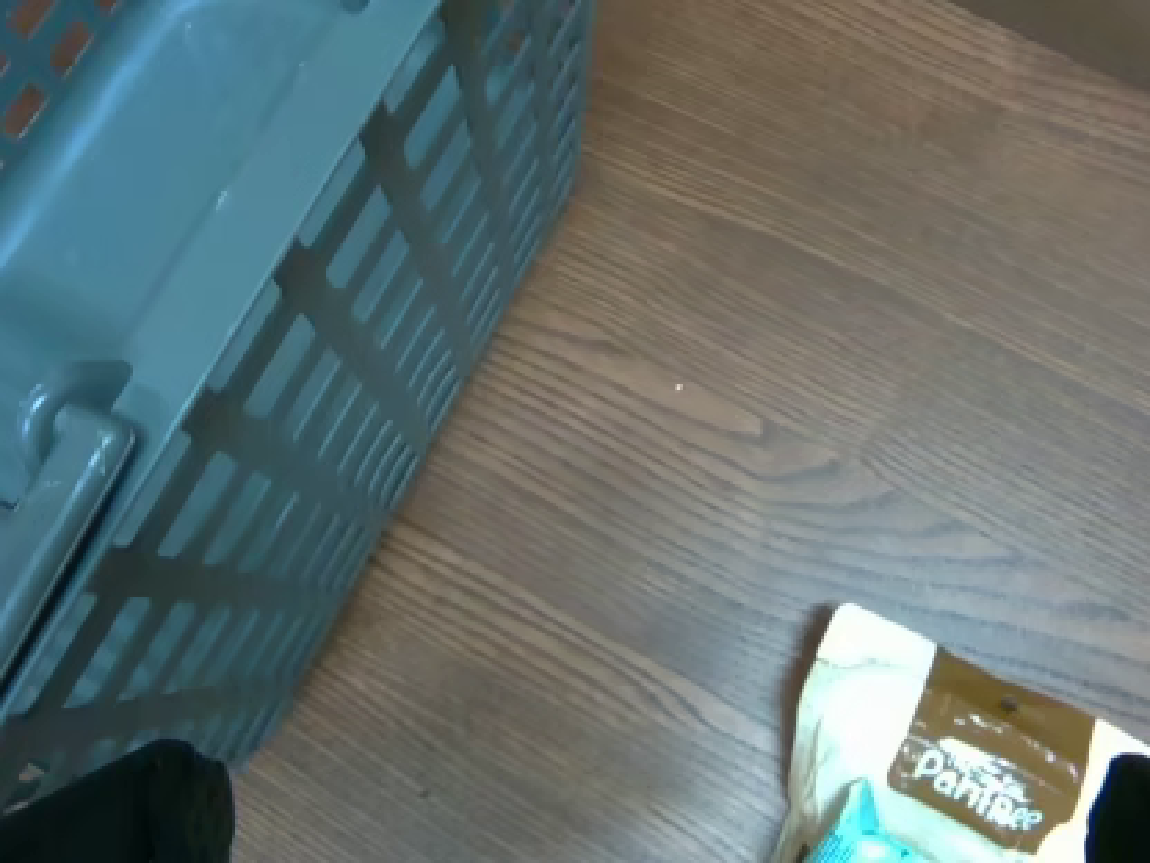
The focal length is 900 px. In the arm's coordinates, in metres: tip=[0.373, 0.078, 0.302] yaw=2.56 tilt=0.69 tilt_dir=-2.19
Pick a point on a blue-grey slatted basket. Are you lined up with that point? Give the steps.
Blue-grey slatted basket: pixel (164, 200)
Going straight down, the gripper lands at: (621, 713)
Gap right in the image ≈ -0.220 m
Gap up in the image ≈ 0.231 m
Image right, in the arm's axes = (cos(yaw), sin(yaw)) = (cos(2.56), sin(2.56)) = (-0.836, 0.549)
Image up, in the arm's axes = (-sin(yaw), cos(yaw)) = (-0.549, -0.836)
Move = gap right · image right + gap up · image up = -0.220 · (-0.836, 0.549) + 0.231 · (-0.549, -0.836) = (0.057, -0.314) m
Target = tip + move = (0.373, 0.078) + (0.057, -0.314) = (0.430, -0.236) m
Length of the move = √(0.057² + (-0.314)²) = 0.319 m
Lined up (within 0.02 m)? 0.319 ≥ 0.02, so no
